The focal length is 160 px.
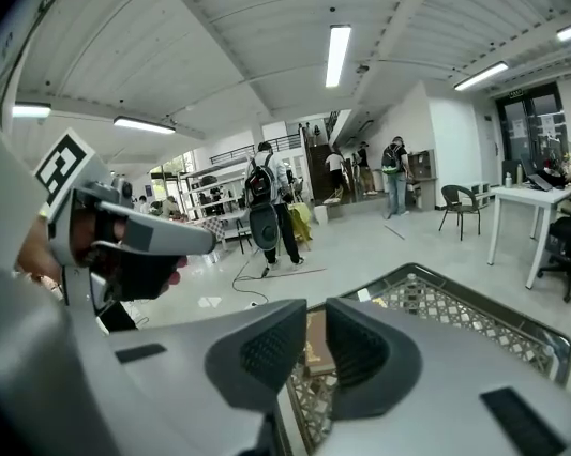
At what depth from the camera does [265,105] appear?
107.39 inches

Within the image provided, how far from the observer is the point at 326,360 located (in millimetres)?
272

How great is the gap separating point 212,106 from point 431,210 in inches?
191.08

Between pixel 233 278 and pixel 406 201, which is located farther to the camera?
pixel 406 201

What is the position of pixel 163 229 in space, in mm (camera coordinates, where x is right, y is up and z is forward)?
(-103, -2, 124)

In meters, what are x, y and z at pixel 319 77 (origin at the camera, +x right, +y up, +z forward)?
(0.500, 2.647, 2.139)

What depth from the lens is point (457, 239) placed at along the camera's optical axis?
137.4 centimetres

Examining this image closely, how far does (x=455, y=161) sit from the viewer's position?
1987 millimetres

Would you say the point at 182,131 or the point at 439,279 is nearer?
the point at 439,279

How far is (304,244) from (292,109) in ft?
9.996

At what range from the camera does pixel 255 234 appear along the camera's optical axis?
1.831 meters

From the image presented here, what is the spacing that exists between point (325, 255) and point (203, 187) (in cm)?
314.4

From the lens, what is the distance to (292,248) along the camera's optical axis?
196.9 centimetres

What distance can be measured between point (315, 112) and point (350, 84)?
1.021 meters

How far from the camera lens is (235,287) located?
1.952 metres

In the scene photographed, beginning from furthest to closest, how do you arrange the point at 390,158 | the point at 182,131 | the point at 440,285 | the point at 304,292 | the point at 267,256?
1. the point at 182,131
2. the point at 390,158
3. the point at 267,256
4. the point at 304,292
5. the point at 440,285

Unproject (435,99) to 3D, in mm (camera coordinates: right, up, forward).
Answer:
(2859, 2579, 1774)

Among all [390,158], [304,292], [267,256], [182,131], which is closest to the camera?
[304,292]

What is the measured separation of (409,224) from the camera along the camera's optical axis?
7.424 feet

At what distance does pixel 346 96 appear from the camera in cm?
285.8

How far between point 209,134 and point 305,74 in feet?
9.275

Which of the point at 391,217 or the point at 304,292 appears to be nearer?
the point at 304,292

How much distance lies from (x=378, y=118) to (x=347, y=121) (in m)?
1.159
